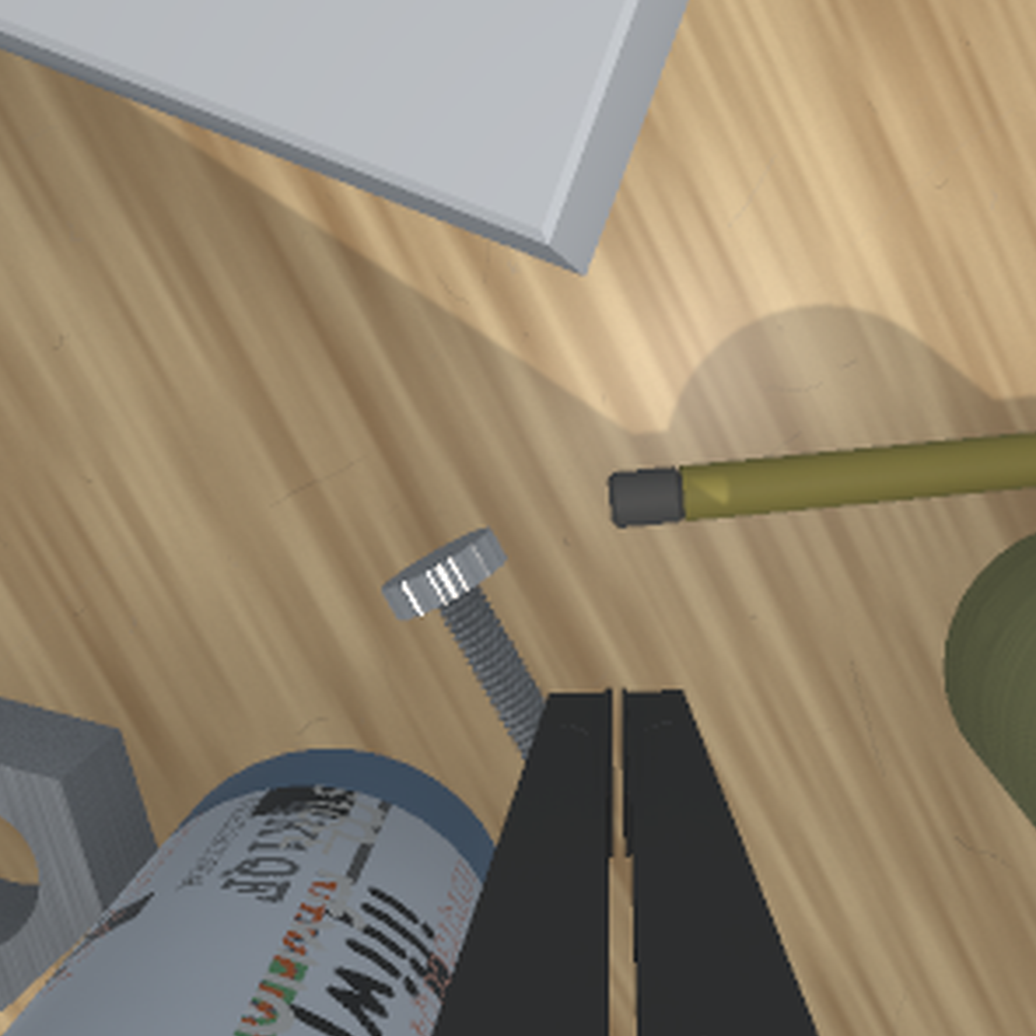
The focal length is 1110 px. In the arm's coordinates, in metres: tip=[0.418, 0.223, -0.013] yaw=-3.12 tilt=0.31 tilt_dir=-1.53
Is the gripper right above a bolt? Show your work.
Bolt: at (474, 624)
Where the gripper would land: (616, 566)
Offset right in the image ≈ -0.022 m
Offset up in the image ≈ -0.006 m
Image right, in the arm's axes = (cos(yaw), sin(yaw)) = (cos(-3.12), sin(-3.12)) = (-1.000, -0.022)
Image up, in the arm's axes = (-sin(yaw), cos(yaw)) = (0.022, -1.000)
Move = offset right × image right + offset up × image up = -0.022 × (-1.000, -0.022) + (-0.006) × (0.022, -1.000) = (0.022, 0.006) m
Goal = tip + move = (0.418, 0.223) + (0.022, 0.006) = (0.440, 0.229) m
Distance to move = √(0.022² + 0.006²) = 0.023 m
Lined up (within 0.02 m)? 0.023 ≥ 0.02, so no
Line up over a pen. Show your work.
Pen: at (943, 467)
Where the gripper would land: (616, 566)
Offset right in the image ≈ 0.051 m
Offset up in the image ≈ 0.017 m
Image right, in the arm's axes = (cos(yaw), sin(yaw)) = (cos(-3.12), sin(-3.12)) = (-1.000, -0.022)
Image up, in the arm's axes = (-sin(yaw), cos(yaw)) = (0.022, -1.000)
Move = offset right × image right + offset up × image up = 0.051 × (-1.000, -0.022) + 0.017 × (0.022, -1.000) = (-0.051, -0.018) m
Goal = tip + move = (0.418, 0.223) + (-0.051, -0.018) = (0.367, 0.205) m
Distance to move = √((-0.051)² + (-0.018)²) = 0.054 m
Lined up before moving (within 0.02 m)? 0.054 ≥ 0.02, so no
